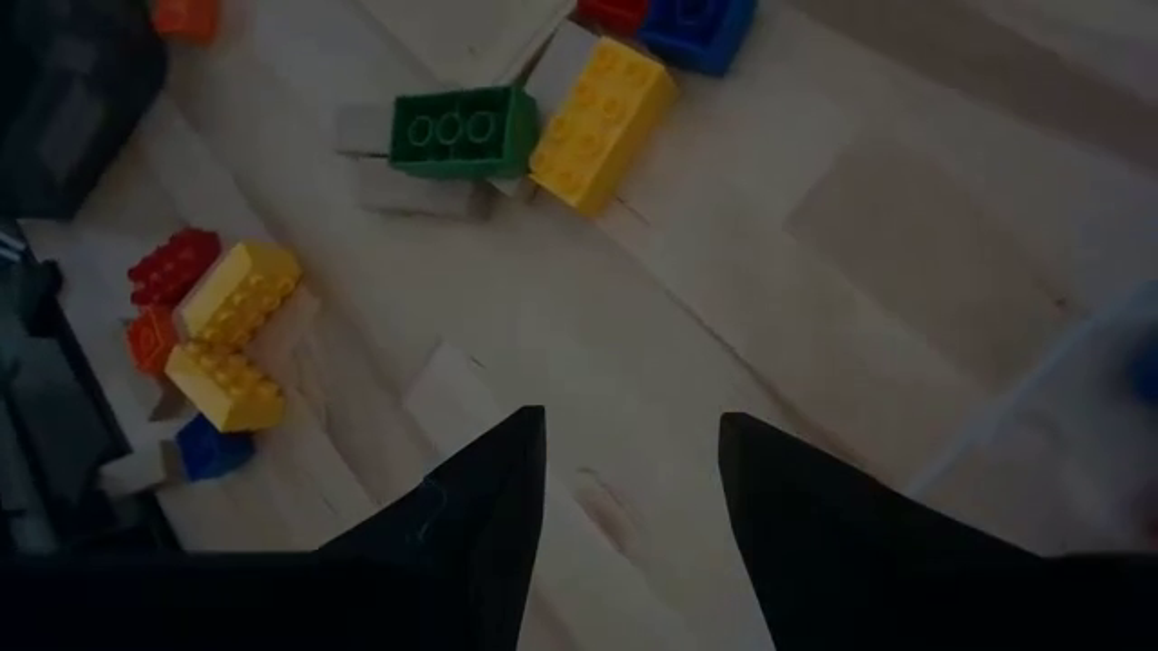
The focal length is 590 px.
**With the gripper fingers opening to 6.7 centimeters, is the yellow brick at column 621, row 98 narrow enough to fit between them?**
yes

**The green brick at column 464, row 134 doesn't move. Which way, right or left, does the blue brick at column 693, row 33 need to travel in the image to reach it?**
left

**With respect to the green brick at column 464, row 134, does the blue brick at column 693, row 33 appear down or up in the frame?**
up

